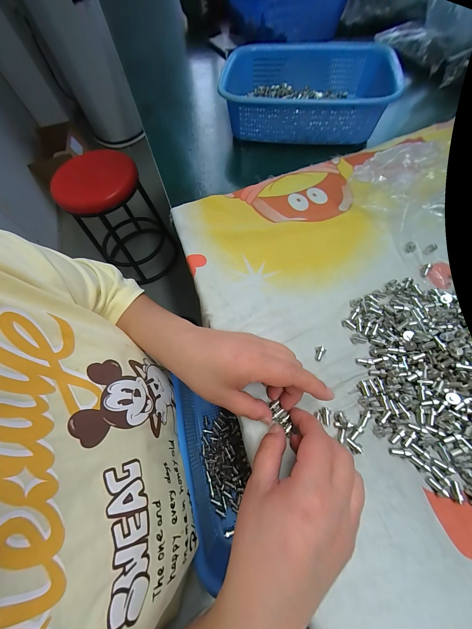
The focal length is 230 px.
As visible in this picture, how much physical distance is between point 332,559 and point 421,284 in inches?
11.20

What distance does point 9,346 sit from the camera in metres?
0.156

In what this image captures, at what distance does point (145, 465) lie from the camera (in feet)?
0.633

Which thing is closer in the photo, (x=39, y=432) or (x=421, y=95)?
(x=39, y=432)

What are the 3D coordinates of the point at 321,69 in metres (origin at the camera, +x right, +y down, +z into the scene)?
(0.155, -0.444, 0.423)

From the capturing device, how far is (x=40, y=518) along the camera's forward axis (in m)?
0.137

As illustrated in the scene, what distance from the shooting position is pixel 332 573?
0.483 ft

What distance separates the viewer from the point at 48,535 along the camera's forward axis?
0.137 meters

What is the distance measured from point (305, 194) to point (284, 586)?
1.369ft

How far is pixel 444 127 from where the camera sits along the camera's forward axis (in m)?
0.389

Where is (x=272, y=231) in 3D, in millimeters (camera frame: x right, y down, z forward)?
(52, -119, 333)

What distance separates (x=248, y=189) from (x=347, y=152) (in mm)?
181

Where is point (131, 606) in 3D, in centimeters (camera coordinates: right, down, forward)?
(-6.8, 19.0, 15.2)

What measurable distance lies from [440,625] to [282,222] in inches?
15.58

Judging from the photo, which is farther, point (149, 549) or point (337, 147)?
point (337, 147)

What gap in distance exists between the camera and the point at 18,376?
154 millimetres

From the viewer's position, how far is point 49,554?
0.134 metres

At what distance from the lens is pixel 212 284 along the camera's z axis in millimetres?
305

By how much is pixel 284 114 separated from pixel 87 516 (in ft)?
1.736

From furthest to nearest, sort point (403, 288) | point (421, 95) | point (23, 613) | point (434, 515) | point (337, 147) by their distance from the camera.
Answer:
1. point (421, 95)
2. point (337, 147)
3. point (403, 288)
4. point (434, 515)
5. point (23, 613)

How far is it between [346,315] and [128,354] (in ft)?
0.787

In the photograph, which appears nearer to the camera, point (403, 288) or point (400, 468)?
point (400, 468)

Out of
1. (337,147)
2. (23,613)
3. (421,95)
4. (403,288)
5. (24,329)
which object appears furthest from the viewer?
(421,95)
